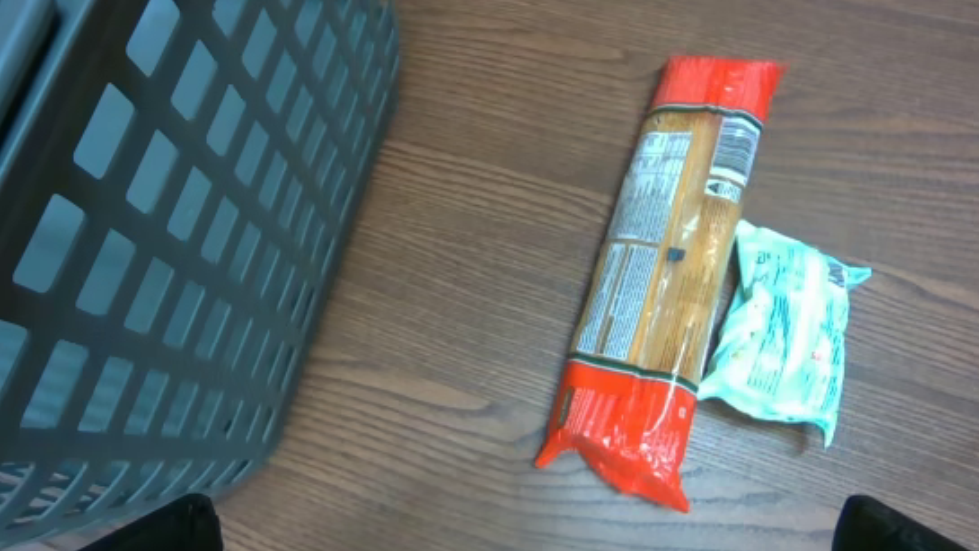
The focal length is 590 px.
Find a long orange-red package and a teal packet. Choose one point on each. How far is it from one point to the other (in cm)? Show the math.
Long orange-red package: pixel (627, 393), depth ~ 32.9 cm
Teal packet: pixel (775, 374), depth ~ 33.4 cm
Difference in the image plane ~ 8.6 cm
Depth difference = 33.4 - 32.9 = 0.5 cm
Total distance = sqrt(difference in the image plane**2 + depth difference**2) = sqrt(8.6**2 + 0.5**2) = 8.6 cm
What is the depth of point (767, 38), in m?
0.43
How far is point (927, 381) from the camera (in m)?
0.36
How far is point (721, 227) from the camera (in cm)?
35.1
